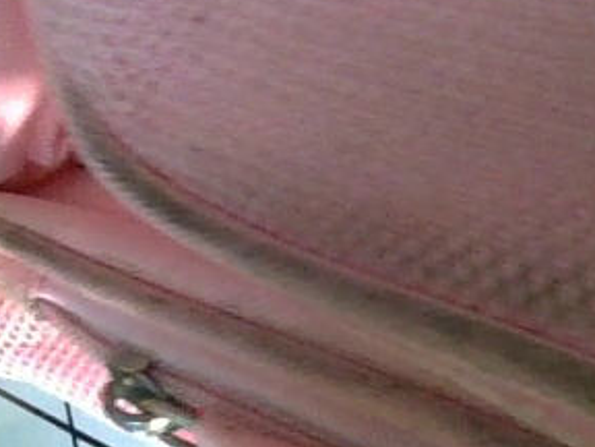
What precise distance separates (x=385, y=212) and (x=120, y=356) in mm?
44

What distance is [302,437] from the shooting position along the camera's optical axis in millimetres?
89

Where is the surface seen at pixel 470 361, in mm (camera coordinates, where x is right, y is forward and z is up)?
(15, 71, -12)

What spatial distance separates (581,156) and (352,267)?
2.4 centimetres

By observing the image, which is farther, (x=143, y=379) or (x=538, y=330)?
(x=143, y=379)

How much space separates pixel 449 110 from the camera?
0.069 metres

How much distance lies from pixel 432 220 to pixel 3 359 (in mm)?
96

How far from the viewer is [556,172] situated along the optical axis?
6.6 cm

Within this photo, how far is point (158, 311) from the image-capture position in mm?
92

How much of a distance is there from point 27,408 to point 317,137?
0.957 feet

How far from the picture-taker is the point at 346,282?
0.078 metres

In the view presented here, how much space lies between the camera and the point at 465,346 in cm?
7.2

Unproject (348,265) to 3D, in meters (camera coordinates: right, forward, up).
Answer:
(0.005, 0.079, -0.004)

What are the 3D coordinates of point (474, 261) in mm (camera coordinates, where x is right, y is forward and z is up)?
(16, 72, -3)

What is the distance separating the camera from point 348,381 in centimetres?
8.1

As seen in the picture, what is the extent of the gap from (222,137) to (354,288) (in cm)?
2.0

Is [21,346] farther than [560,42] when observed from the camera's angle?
Yes

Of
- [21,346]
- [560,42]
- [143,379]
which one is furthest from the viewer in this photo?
[21,346]

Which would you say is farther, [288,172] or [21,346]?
[21,346]

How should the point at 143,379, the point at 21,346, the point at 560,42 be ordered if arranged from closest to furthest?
the point at 560,42, the point at 143,379, the point at 21,346

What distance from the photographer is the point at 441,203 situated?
0.236 feet

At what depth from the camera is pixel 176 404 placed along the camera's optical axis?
0.324 ft
